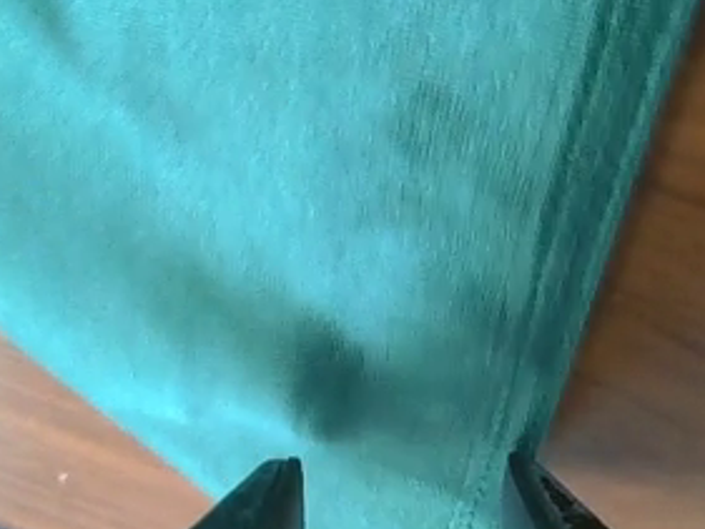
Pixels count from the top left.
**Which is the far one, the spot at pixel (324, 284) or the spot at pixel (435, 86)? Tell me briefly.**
The spot at pixel (324, 284), I'd say.

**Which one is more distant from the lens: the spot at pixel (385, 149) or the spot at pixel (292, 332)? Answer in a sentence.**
My answer is the spot at pixel (292, 332).

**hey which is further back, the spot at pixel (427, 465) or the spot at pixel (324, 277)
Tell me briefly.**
The spot at pixel (427, 465), by depth.

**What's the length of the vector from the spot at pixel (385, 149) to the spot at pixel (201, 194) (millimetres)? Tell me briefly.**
roughly 29 millimeters

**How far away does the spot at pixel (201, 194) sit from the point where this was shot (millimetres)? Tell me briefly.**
Maybe 126 millimeters.

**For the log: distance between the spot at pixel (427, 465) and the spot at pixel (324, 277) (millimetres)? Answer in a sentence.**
It comes to 41 millimeters.

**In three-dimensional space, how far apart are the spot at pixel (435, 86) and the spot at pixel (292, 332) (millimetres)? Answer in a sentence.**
It's about 50 millimeters.

